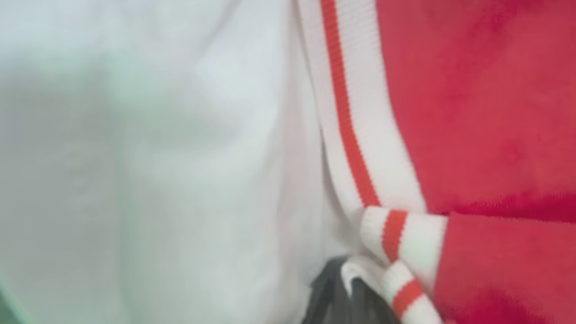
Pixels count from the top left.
- the point at [387, 114] z-depth (mm): 100
- measured depth of the point at [496, 165] (mm): 93
- depth at the point at [389, 8] (mm): 104
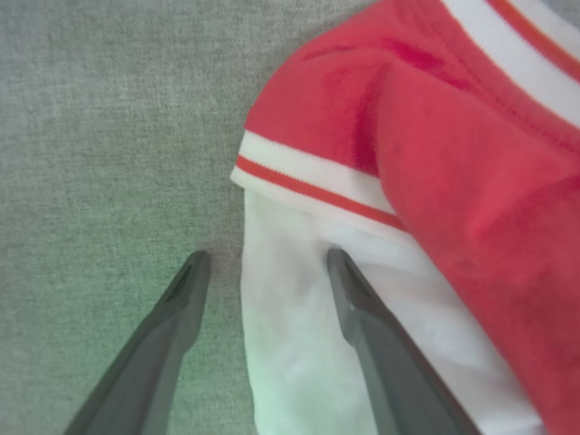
- the point at [157, 90] z-depth (mm): 97
- measured depth of the point at [342, 301] (mm): 86
- depth at the point at [38, 267] (mm): 104
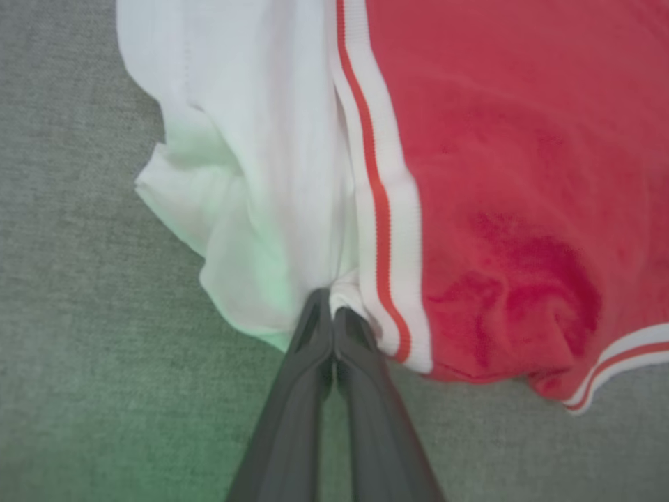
- the point at [97, 215] z-depth (mm): 106
- measured depth of the point at [34, 69] (mm): 113
- depth at the point at [93, 301] (mm): 101
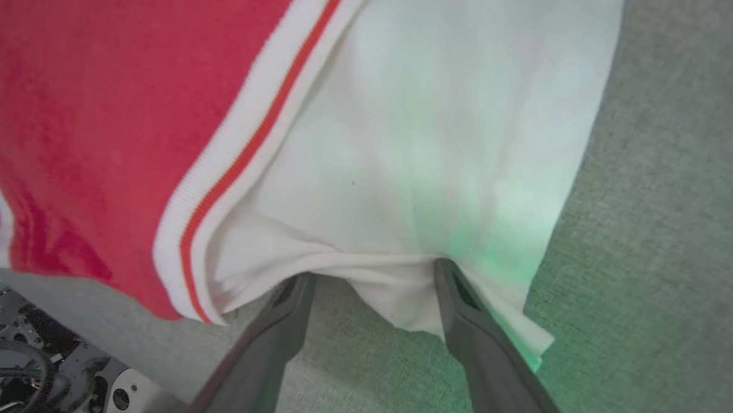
- the point at [132, 85] z-depth (mm): 99
- measured depth of the point at [649, 408] (mm): 89
- depth at the point at [150, 62] (mm): 96
